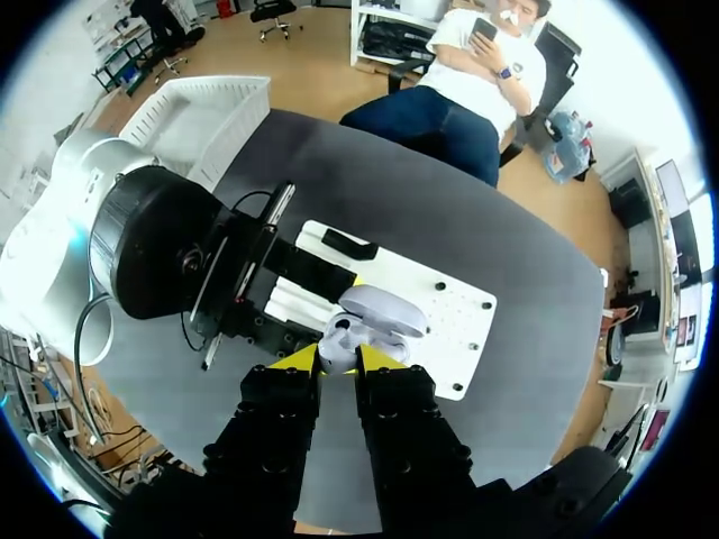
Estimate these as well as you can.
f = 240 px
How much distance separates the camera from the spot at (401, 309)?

11.5 centimetres

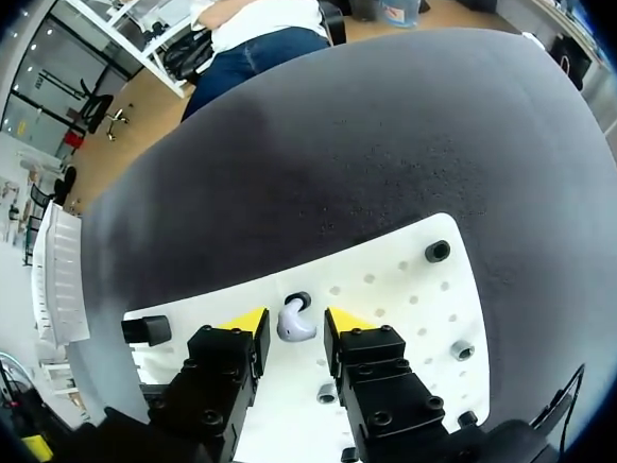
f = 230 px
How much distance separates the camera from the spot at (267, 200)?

15.0 centimetres

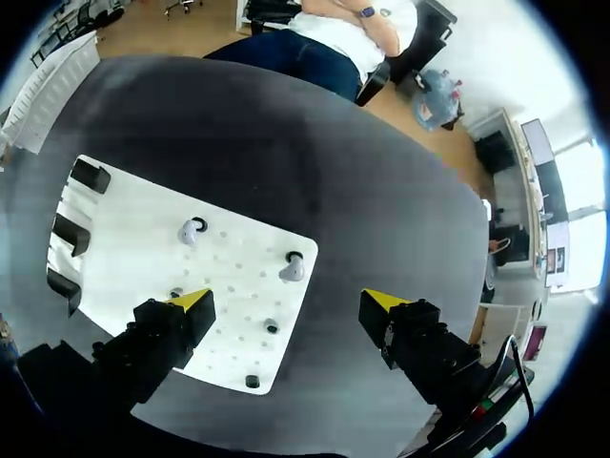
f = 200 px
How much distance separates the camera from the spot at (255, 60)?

47.8 centimetres

